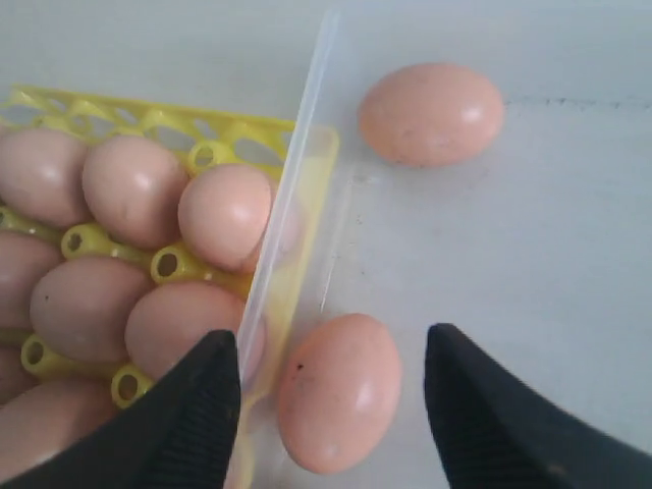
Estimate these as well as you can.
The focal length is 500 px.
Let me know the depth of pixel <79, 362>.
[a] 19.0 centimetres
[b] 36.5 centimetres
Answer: a
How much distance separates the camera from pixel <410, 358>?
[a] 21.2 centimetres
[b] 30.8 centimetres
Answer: a
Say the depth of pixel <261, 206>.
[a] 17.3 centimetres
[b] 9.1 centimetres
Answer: a
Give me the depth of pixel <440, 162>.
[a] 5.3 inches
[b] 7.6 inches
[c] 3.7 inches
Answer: b
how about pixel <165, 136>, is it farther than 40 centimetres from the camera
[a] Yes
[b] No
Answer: b
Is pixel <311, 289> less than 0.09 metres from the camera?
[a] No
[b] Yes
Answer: a
